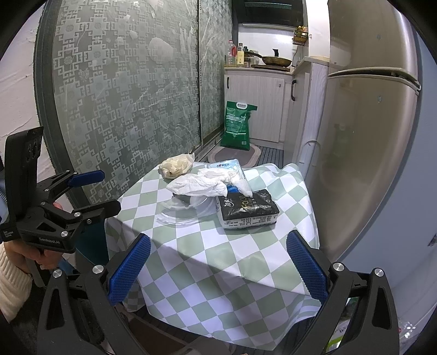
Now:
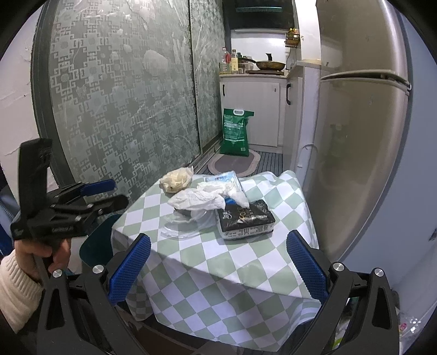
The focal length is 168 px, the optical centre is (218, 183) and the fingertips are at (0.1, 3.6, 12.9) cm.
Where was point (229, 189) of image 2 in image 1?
[231, 176]
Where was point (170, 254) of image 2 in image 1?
[166, 242]
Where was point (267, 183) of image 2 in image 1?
[270, 174]
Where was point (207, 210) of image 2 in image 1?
[207, 197]
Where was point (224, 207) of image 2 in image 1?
[226, 195]
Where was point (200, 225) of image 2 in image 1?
[199, 213]
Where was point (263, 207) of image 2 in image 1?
[267, 198]
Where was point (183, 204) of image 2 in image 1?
[183, 189]
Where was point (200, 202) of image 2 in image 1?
[201, 188]
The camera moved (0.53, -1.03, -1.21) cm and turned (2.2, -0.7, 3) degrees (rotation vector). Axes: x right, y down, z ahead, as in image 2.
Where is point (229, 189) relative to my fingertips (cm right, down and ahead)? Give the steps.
Same point in image 1: (231, 176)
Lens distortion: small
Without the rotation = (231, 176) rotated by (-2.2, 0.7, -3) degrees = (233, 182)
Parallax in y = 182 - 189 = -7 px, too small to triangulate
Depth ≈ 23.4 cm
Right of the camera = (x - centre x) * depth / focal length = (229 - 218) * 23.4 / 168 = 1.5 cm
Down from the camera = (y - centre y) * depth / focal length = (189 - 183) * 23.4 / 168 = 0.8 cm
Offset = (right, down, depth) - fingertips = (1.5, 0.8, 23.4) - (0.1, 3.6, 12.9) = (1.4, -2.8, 10.5) cm
If I closed now, would that point be between the fingertips? no
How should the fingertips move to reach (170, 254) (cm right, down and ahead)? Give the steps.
Same point in image 1: (166, 242)
Lens distortion: small
Without the rotation = (166, 242) rotated by (-2.2, 0.7, -3) degrees = (171, 252)
Parallax in y = 252 - 254 = -2 px, too small to triangulate
Depth ≈ 18.5 cm
Right of the camera ≈ -5.8 cm
Down from the camera ≈ 8.6 cm
Offset = (right, down, depth) - fingertips = (-5.8, 8.6, 18.5) - (0.1, 3.6, 12.9) = (-5.9, 5.0, 5.6) cm
If I closed now, would that point be between the fingertips? no
